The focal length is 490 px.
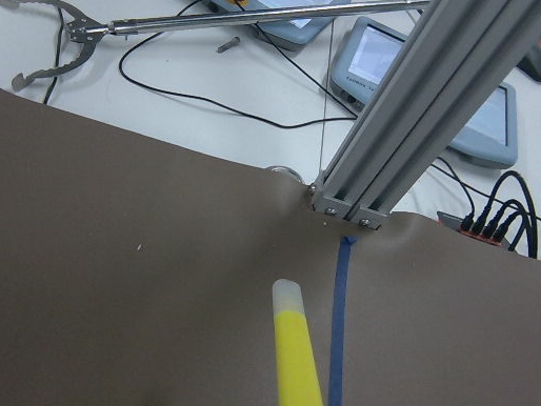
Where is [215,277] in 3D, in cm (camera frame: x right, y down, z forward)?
(-4.1, 5.6, 36.8)

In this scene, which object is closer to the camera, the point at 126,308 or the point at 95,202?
the point at 126,308

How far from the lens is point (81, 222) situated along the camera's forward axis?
14.19 inches

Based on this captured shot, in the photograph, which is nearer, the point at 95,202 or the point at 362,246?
the point at 95,202

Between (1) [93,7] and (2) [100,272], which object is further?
(1) [93,7]

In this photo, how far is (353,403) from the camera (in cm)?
34.3

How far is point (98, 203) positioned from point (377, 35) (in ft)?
1.981

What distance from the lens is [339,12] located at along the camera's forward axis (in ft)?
2.466

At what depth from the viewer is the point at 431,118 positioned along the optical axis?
33.8 cm

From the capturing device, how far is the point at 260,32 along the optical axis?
0.738 metres

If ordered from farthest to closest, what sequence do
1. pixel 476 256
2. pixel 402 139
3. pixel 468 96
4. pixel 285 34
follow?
pixel 285 34 → pixel 476 256 → pixel 402 139 → pixel 468 96

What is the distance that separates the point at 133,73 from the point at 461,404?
518 millimetres

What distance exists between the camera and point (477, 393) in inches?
14.86

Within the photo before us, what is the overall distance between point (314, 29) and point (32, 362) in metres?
0.623

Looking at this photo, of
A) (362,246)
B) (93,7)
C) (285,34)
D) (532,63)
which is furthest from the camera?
(532,63)

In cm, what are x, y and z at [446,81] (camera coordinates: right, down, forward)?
(11.4, -7.9, 31.6)

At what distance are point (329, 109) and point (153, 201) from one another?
38.2cm

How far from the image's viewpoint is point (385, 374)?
14.29 inches

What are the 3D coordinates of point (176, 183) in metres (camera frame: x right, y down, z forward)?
(-0.078, -0.016, 0.407)

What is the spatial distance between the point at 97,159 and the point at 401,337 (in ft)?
0.926

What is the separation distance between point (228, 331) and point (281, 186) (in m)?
0.146

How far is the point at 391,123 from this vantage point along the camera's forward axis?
34.9 centimetres

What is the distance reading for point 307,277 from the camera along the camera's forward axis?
39.3 cm
